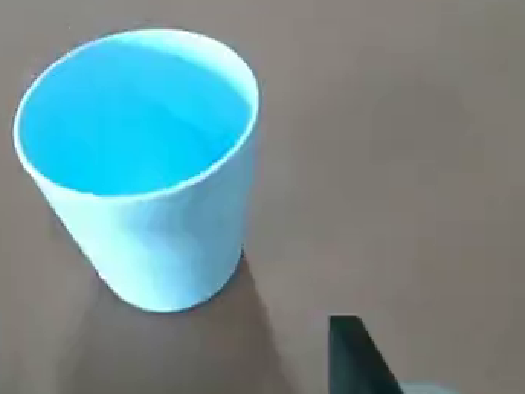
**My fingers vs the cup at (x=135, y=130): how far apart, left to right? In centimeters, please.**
Lining my fingers up with the cup at (x=135, y=130) takes a sideways move of 1.4 centimeters to the left.

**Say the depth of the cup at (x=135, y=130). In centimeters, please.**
Measured from the camera, the cup at (x=135, y=130) is 23.0 centimeters away.

